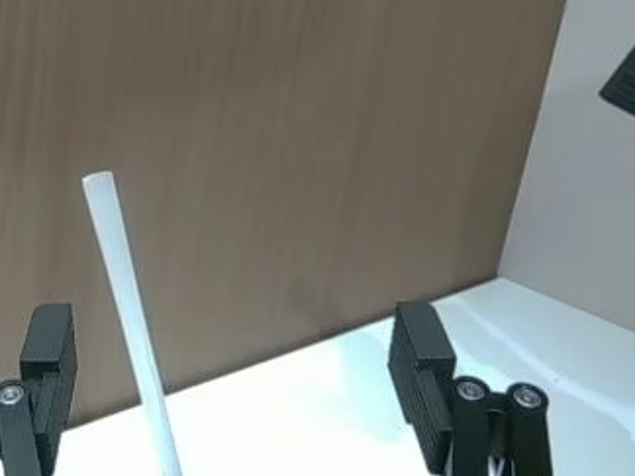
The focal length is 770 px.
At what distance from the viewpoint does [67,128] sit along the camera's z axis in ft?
1.196

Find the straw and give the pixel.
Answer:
[128, 324]

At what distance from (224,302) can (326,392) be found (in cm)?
9.1

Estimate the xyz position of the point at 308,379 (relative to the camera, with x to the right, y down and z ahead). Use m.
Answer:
(-0.007, 0.095, 0.539)

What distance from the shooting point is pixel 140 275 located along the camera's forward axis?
0.441 meters

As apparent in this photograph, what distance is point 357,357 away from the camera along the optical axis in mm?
586

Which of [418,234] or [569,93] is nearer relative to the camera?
[418,234]

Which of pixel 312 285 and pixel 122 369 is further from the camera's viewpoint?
pixel 312 285

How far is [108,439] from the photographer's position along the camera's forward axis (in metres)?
0.414

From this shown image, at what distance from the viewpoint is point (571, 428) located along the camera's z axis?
57.9 cm

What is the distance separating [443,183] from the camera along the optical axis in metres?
0.677

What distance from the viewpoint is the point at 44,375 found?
0.152 m

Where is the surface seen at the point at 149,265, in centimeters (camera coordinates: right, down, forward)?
(-9.7, 1.6, 44.3)

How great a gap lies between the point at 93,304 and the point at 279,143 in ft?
0.514

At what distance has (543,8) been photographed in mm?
704

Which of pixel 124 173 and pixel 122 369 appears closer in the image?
pixel 124 173

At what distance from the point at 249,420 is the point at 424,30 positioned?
0.304 meters

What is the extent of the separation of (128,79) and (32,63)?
0.186 feet
